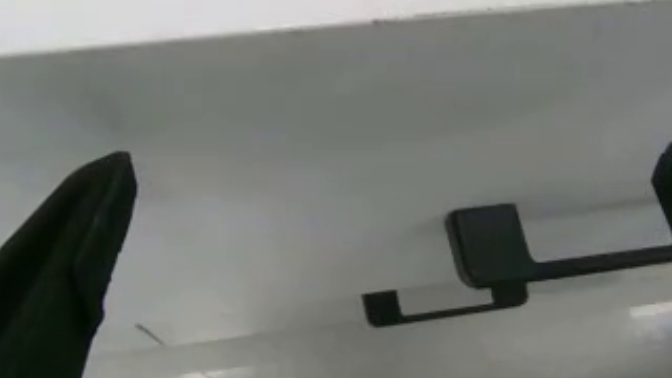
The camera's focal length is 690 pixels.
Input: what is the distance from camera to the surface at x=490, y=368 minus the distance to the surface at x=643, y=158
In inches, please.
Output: 5.1 inches
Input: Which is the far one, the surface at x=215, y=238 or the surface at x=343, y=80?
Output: the surface at x=215, y=238
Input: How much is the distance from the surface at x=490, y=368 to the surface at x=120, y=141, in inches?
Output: 8.5 inches
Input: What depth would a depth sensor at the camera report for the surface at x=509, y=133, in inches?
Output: 5.6 inches
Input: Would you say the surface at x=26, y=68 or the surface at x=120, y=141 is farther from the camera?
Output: the surface at x=120, y=141
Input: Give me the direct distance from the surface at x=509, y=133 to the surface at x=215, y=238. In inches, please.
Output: 3.1 inches
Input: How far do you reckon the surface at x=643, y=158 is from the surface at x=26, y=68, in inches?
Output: 5.3 inches
